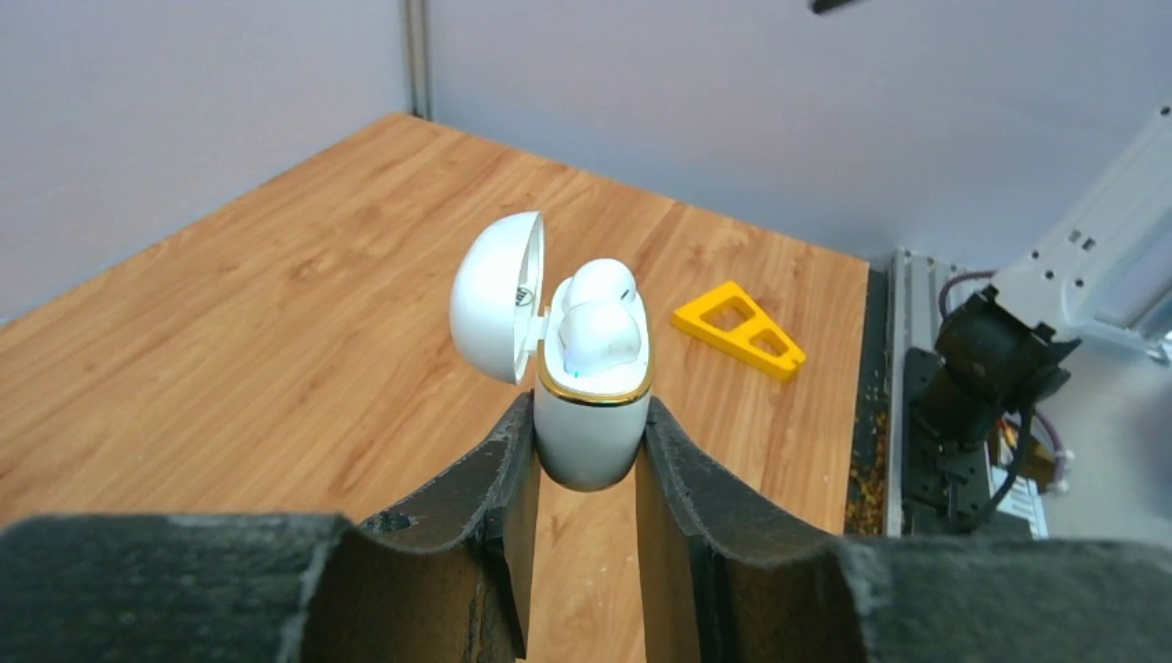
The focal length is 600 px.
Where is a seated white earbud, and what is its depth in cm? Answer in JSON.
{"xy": [600, 328], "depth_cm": 10.9}
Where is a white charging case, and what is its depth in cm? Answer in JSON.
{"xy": [588, 408], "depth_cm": 10.5}
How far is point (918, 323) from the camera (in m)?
0.678
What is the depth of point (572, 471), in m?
0.114
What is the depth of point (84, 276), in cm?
55.1
